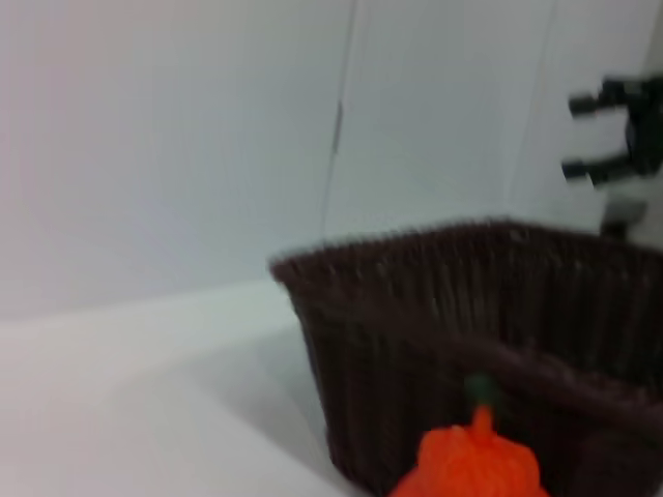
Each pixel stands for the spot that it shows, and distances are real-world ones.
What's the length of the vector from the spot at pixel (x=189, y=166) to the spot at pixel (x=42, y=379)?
Around 8.8in
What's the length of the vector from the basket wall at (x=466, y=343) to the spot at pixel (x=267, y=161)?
Around 15.5in
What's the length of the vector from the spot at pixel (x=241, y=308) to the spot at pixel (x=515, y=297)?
Around 10.2in
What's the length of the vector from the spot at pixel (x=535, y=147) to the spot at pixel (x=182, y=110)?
Around 22.0in
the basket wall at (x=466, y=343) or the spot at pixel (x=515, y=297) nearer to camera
The basket wall at (x=466, y=343)
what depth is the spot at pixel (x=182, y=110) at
Around 21.8in
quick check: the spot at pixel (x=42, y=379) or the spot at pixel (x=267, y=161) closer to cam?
The spot at pixel (x=42, y=379)
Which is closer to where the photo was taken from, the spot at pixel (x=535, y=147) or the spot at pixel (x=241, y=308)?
The spot at pixel (x=241, y=308)
